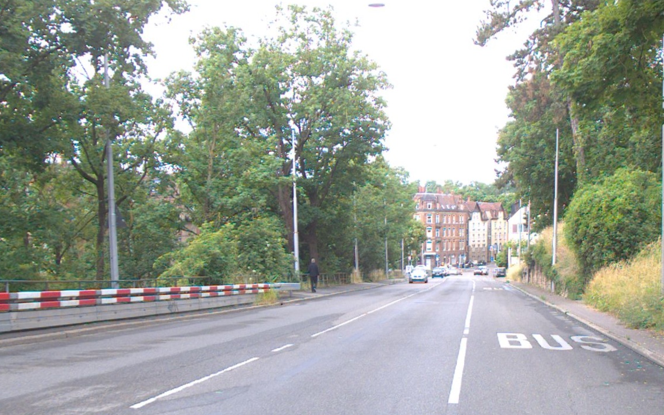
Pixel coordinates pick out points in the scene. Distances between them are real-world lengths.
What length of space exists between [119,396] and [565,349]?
9.86 m

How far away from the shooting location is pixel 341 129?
203ft

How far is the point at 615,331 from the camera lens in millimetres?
21420

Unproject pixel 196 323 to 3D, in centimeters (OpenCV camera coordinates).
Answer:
(-341, 279, 2400)

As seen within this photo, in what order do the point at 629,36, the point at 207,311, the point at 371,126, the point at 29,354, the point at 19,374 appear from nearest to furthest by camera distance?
the point at 19,374, the point at 29,354, the point at 629,36, the point at 207,311, the point at 371,126

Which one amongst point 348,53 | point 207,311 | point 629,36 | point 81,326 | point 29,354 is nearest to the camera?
point 29,354

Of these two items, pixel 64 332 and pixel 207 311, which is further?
pixel 207 311

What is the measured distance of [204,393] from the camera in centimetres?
1084

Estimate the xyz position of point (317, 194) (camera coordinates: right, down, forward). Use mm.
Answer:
(-1028, -836, 66498)

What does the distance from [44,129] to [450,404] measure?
20.6m

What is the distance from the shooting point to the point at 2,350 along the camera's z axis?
51.9 feet

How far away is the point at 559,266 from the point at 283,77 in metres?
19.5

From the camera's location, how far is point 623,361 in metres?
15.6

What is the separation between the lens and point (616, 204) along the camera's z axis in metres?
39.4

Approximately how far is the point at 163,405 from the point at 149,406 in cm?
15

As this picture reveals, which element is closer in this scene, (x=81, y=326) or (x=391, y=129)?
(x=81, y=326)

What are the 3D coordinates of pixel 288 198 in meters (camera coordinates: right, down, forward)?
(-2.68, -0.52, 59.15)

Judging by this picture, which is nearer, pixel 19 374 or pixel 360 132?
pixel 19 374

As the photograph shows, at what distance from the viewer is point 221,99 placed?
1910 inches

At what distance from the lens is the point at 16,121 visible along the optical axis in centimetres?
2645

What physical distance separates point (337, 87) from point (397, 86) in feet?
32.8

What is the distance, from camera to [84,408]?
9679mm

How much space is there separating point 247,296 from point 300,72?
24721 millimetres
